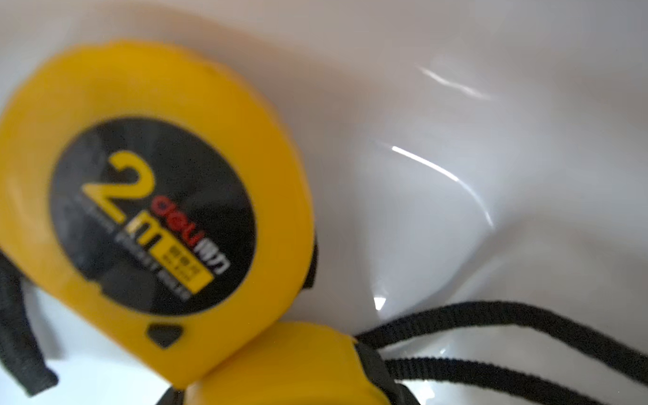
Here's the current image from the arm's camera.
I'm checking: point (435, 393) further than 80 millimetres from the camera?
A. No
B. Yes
B
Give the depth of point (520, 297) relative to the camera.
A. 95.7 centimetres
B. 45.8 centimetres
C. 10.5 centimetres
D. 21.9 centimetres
C
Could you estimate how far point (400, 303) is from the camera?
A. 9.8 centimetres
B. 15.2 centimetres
A
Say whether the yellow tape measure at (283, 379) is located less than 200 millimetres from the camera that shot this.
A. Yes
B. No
A
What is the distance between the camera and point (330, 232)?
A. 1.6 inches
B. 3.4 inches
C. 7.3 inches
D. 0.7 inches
B
